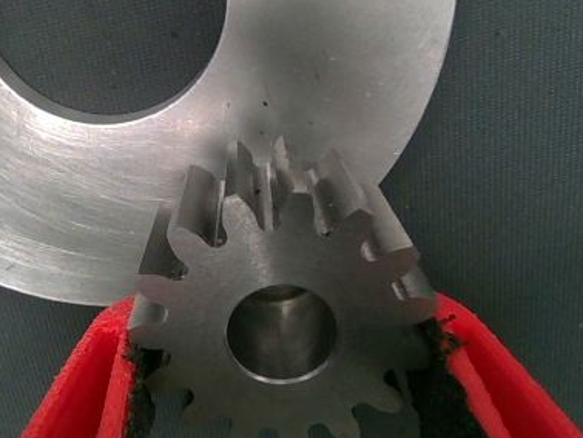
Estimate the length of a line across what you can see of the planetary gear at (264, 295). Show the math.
Actual size: about 3.6 cm
Edge pixels: (141, 272), (414, 324)
Size in the image = sqrt((414 - 141)^2 + (324 - 272)^2) = 278 px
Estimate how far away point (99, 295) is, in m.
0.136
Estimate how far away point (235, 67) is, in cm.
11.8
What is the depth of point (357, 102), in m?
0.121
